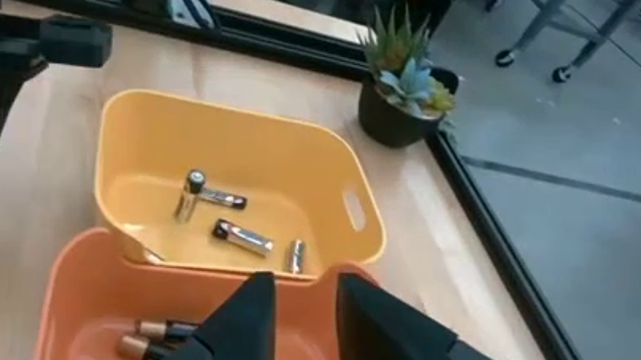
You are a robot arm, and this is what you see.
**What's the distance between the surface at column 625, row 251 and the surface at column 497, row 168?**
65.7 cm

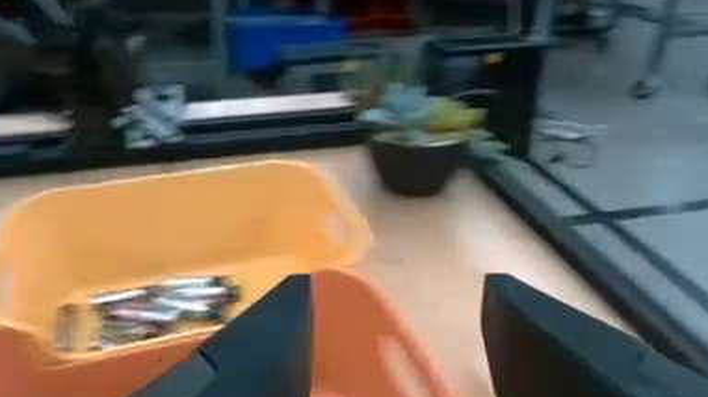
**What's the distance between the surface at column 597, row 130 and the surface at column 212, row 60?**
185.9 cm

